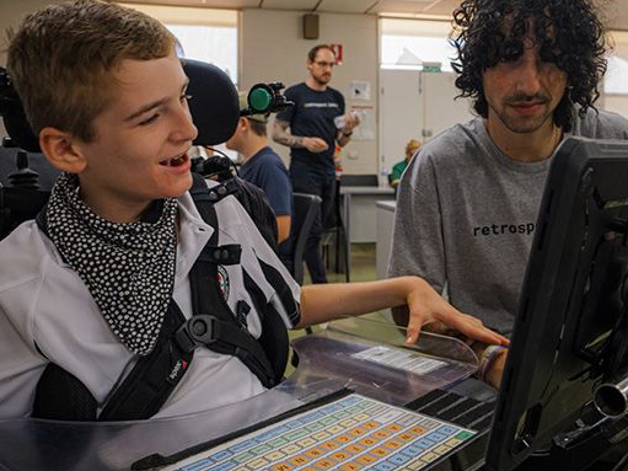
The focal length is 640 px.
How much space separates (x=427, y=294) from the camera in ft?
3.56

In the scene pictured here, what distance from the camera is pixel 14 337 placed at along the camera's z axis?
0.80m

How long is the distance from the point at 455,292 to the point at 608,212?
3.09ft

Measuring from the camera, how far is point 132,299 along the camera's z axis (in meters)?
0.84

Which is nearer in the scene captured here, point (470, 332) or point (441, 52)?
point (470, 332)

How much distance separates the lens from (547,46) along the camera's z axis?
4.06 feet

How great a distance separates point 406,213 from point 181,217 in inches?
24.8

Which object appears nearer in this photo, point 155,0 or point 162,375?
point 162,375

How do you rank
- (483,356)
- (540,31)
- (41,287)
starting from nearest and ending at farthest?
1. (41,287)
2. (483,356)
3. (540,31)

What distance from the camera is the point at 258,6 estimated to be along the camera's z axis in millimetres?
7376

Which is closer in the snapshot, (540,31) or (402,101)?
(540,31)

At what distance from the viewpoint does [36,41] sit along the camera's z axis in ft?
2.78

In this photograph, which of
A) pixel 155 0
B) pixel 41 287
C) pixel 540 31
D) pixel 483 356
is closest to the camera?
pixel 41 287

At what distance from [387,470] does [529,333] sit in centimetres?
24

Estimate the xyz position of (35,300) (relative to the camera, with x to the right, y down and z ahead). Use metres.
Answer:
(-0.33, 0.08, 0.79)

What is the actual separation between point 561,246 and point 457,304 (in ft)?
3.26

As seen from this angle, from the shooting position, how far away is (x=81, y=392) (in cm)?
81

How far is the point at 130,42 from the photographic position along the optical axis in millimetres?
838

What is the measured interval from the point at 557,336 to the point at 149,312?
1.78ft

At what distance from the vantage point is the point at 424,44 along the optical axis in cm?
800

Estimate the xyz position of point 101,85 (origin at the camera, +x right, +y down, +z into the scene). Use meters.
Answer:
(-0.26, -0.19, 0.82)

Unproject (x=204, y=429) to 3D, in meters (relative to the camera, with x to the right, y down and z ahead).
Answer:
(-0.12, 0.22, 0.74)

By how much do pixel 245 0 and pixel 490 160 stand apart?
6296 millimetres
